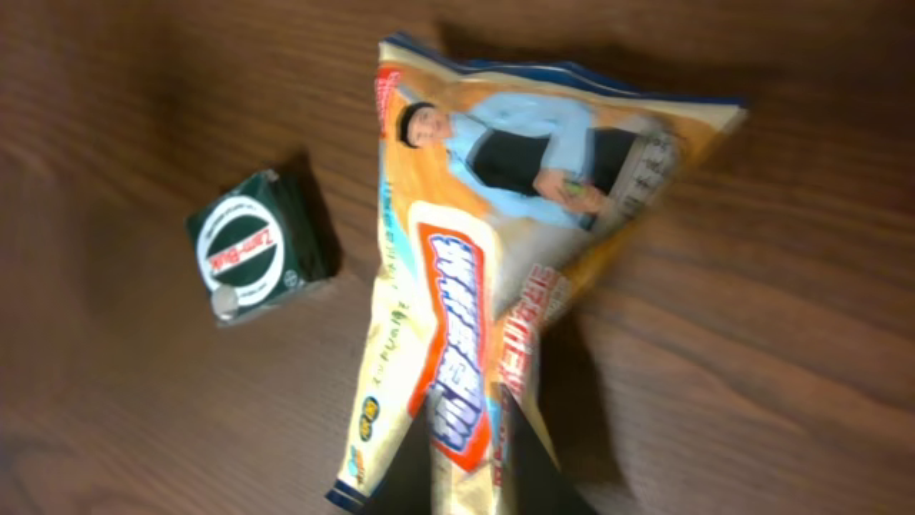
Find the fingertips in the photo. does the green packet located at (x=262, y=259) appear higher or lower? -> Higher
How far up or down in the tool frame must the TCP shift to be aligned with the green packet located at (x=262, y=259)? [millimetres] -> Down: 26 millimeters
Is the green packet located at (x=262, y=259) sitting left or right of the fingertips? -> Left
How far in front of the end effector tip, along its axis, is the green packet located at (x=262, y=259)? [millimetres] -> Around 135 millimeters
